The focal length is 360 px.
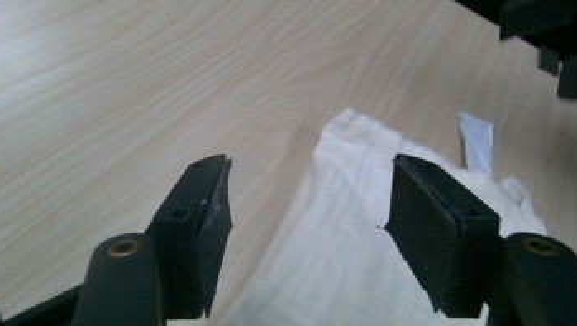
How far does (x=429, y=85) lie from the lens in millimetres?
299

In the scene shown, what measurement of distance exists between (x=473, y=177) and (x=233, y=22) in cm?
21.0

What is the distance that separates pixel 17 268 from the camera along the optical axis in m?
0.15

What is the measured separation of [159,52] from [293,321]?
189 millimetres

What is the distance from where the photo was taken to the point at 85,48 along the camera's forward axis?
0.22 m

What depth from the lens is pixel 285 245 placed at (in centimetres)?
18.1

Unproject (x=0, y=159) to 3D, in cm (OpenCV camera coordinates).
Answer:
(-14.2, -0.2, 17.1)

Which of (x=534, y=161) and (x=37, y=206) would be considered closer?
(x=37, y=206)

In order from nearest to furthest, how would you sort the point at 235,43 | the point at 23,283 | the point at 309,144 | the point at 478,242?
the point at 478,242, the point at 23,283, the point at 309,144, the point at 235,43

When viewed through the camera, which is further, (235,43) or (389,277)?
(235,43)

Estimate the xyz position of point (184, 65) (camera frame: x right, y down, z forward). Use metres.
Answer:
(-0.070, -0.066, 0.239)

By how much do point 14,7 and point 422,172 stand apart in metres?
0.28

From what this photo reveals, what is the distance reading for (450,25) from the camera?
36.5 cm

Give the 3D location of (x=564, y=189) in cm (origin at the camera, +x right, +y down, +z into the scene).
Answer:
(20.4, 2.0, 27.1)

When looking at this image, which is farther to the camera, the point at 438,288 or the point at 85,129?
the point at 85,129

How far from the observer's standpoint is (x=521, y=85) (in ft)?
1.11

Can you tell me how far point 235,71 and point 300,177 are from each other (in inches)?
3.59

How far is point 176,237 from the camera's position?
0.07 metres

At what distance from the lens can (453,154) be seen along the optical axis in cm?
26.0

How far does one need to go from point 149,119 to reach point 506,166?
25.2cm

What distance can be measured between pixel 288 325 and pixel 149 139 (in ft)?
0.40

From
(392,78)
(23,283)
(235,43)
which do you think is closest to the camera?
(23,283)

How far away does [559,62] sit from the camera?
37.6cm
